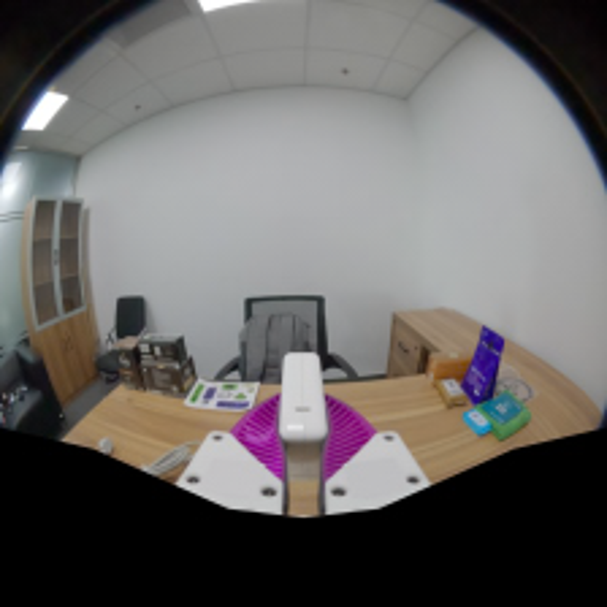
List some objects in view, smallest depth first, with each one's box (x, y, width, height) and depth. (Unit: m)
- white cable: [141, 442, 60, 35]; 0.290 m
- blue packet: [461, 325, 43, 79]; 0.470 m
- dark cardboard box: [114, 339, 27, 32]; 0.521 m
- dark cardboard box: [138, 333, 49, 30]; 0.526 m
- dark cardboard box: [119, 369, 27, 21]; 0.538 m
- dark cardboard box: [141, 358, 57, 38]; 0.539 m
- orange cardboard box: [425, 352, 49, 33]; 0.583 m
- sticker sheet: [184, 379, 76, 33]; 0.590 m
- gray backpack: [238, 314, 76, 71]; 1.049 m
- wooden cabinet: [388, 312, 51, 65]; 1.101 m
- black office chair: [214, 295, 144, 84]; 1.202 m
- black office chair: [95, 295, 51, 87]; 1.605 m

